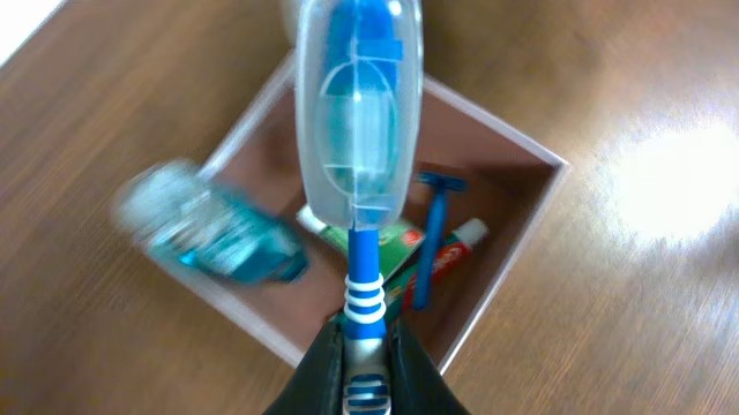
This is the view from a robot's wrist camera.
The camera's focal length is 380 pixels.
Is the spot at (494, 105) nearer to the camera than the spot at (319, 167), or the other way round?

the spot at (319, 167)

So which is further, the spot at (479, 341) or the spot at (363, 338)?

the spot at (479, 341)

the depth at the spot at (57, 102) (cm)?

35.7 cm

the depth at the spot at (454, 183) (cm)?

32.3 cm

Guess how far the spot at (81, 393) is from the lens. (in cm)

30.4 cm

